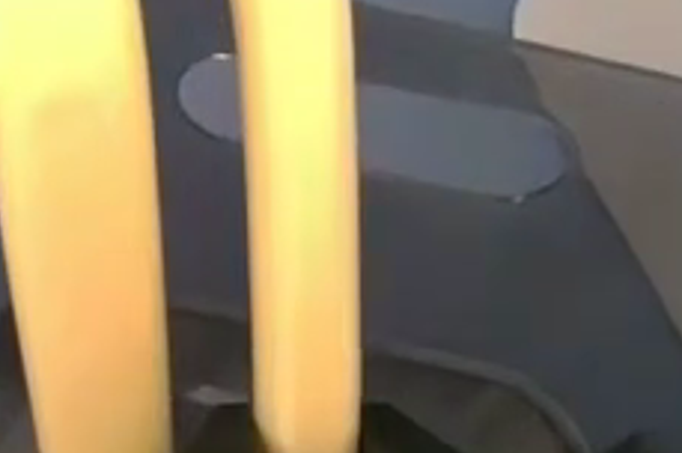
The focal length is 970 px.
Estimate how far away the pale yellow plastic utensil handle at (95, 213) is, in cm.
11.1
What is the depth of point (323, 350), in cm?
9.3
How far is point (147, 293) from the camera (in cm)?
11.0
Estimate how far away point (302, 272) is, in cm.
9.3
